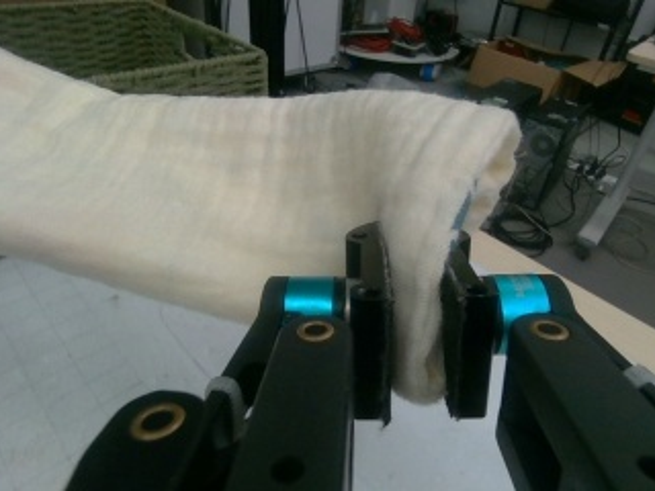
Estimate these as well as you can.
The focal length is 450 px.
<question>Would you say the spot at pixel [580, 236] or the basket near [138, 46] is farther from the camera?</question>
<answer>the spot at pixel [580, 236]</answer>
<question>Would you say the towel near [191, 195] or the spot at pixel [580, 46] is farther from the camera?</question>
<answer>the spot at pixel [580, 46]</answer>
<question>Would you say the spot at pixel [195, 254] or the spot at pixel [312, 350] is farther from the camera?</question>
<answer>the spot at pixel [195, 254]</answer>
